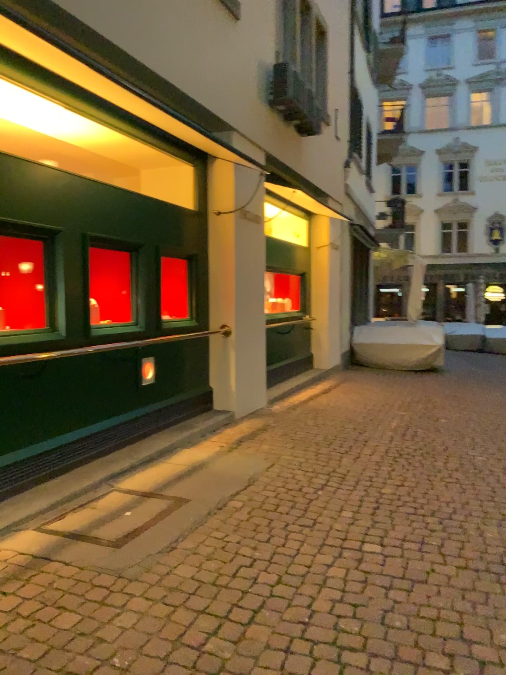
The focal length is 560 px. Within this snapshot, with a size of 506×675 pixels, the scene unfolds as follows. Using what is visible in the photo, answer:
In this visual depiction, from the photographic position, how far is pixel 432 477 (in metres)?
4.20

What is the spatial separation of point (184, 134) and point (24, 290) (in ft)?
5.54

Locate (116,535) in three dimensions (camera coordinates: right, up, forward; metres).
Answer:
(-0.74, -1.12, 3.04)

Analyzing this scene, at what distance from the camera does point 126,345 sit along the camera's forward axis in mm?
4816

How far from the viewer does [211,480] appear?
13.2ft

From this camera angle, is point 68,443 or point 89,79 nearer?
point 89,79

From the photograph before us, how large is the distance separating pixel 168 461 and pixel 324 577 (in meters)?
1.98

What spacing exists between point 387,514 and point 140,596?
1.69 metres

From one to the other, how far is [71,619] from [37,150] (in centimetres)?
288

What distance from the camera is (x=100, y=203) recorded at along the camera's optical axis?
4.38 metres

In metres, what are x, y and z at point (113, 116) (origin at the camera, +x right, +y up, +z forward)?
(-1.07, 1.66, 4.34)

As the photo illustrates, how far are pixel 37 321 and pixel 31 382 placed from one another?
0.53m

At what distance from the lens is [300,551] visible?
2.97 meters

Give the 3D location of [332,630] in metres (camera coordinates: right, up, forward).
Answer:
(0.33, -1.22, 2.28)

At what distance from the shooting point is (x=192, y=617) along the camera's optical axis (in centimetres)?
234

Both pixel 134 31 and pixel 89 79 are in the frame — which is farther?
pixel 134 31

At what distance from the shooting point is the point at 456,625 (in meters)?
2.33

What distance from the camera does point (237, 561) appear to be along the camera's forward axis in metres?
2.83

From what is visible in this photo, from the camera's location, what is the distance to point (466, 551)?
300 centimetres

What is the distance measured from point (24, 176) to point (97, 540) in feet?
7.55
